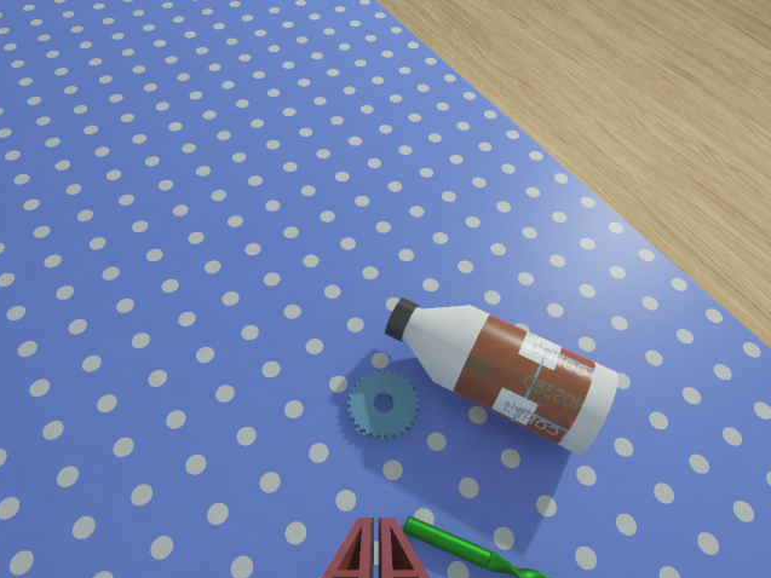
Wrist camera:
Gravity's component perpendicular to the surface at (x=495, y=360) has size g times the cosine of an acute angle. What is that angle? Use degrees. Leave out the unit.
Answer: 25
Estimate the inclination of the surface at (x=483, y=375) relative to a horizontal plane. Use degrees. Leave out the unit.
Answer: 48
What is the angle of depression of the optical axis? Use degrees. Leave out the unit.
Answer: 56
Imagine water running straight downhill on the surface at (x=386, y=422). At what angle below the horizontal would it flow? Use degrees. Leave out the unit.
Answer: 0
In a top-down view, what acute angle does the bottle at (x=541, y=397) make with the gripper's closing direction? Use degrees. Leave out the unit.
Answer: 28
